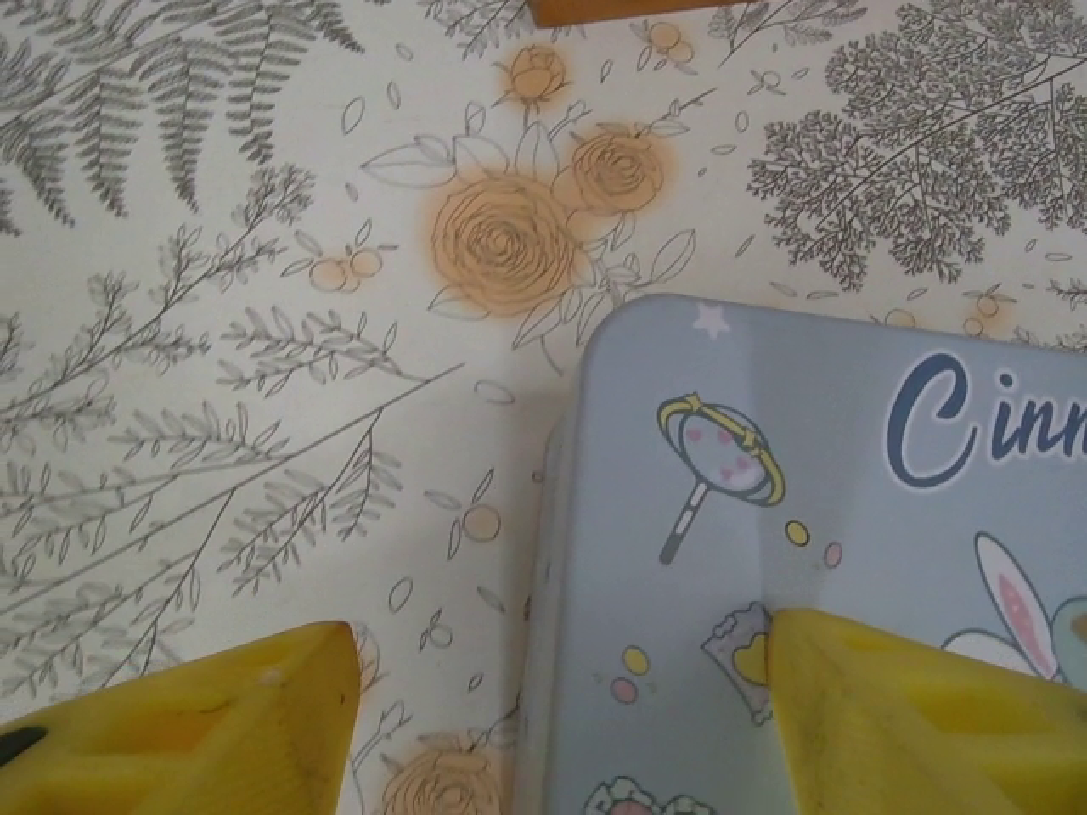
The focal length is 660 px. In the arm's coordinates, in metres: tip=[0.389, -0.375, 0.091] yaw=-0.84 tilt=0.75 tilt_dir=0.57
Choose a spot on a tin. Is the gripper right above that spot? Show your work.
Tin: pixel (817, 442)
Spot straight below the gripper: (562, 650)
Gap right in the image ≈ 0.041 m
Gap up in the image ≈ 0.031 m
Image right, in the arm's axes = (cos(yaw), sin(yaw)) = (cos(-0.84), sin(-0.84)) = (0.667, -0.745)
Image up, in the arm's axes = (-sin(yaw), cos(yaw)) = (0.745, 0.667)
Move = gap right × image right + gap up × image up = 0.041 × (0.667, -0.745) + 0.031 × (0.745, 0.667) = (0.050, -0.010) m
Target = tip + move = (0.389, -0.375) + (0.050, -0.010) = (0.439, -0.385) m
Length of the move = √(0.050² + (-0.010)²) = 0.051 m
Lined up (within 0.02 m)? 0.051 ≥ 0.02, so no
